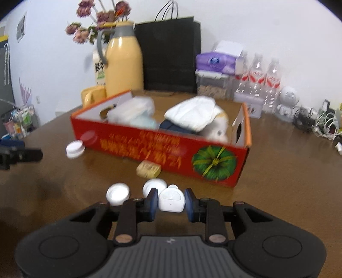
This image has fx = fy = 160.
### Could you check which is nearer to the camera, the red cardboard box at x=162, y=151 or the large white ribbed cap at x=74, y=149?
the red cardboard box

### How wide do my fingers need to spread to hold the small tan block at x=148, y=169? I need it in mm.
roughly 35 mm

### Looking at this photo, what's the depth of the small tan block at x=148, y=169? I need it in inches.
roughly 9.2 in

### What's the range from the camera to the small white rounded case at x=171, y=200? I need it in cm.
roughly 11.9 cm

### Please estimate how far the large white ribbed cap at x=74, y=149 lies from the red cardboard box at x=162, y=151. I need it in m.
roughly 0.182 m

